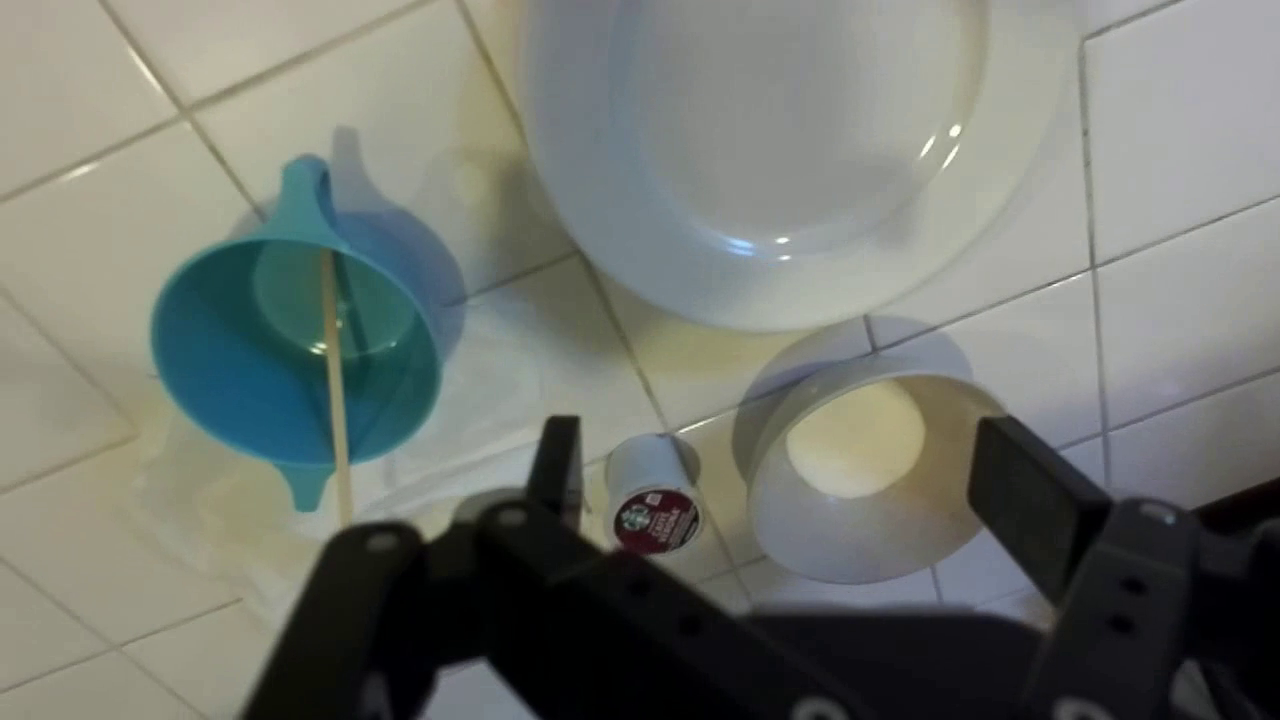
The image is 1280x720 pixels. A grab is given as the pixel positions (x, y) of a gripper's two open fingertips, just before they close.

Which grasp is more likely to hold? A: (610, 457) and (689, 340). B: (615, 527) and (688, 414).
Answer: B

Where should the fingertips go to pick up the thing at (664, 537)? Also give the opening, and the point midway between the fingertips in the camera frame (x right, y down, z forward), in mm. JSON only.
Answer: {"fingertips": [[599, 512], [687, 425]], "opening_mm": 68, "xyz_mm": [0, 54, 364]}

